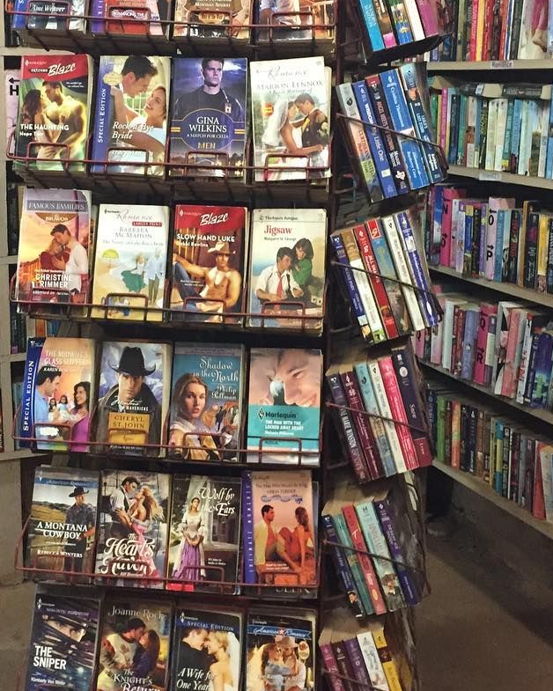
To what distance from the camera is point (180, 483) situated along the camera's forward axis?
167cm

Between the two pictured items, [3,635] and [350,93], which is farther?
[3,635]

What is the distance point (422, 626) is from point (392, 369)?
4.38ft

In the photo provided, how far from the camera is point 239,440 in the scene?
1.63 meters

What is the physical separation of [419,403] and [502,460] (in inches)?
43.2

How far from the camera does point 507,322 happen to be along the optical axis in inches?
103

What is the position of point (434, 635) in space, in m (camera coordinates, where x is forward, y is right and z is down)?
(2.72, 0.46, 0.84)

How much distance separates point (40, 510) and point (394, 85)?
1.02m

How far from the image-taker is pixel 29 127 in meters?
1.57

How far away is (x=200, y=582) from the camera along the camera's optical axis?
5.37ft

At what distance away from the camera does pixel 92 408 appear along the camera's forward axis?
163 centimetres

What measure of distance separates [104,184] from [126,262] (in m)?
0.19

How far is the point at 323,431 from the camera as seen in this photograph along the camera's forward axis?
170 centimetres

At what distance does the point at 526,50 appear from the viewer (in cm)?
247

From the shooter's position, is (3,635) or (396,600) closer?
(396,600)

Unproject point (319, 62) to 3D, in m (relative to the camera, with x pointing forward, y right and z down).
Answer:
(1.53, 0.07, -0.49)

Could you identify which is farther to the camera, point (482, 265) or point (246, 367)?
point (482, 265)

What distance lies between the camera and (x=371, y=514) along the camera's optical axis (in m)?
1.72

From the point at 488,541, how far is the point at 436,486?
0.28m

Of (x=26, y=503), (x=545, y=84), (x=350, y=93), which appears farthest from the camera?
(x=26, y=503)

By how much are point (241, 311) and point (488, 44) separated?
57.9 inches

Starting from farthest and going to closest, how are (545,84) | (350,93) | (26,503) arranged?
(26,503)
(545,84)
(350,93)

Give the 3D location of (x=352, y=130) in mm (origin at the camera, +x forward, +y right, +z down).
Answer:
(1597, 137, -387)
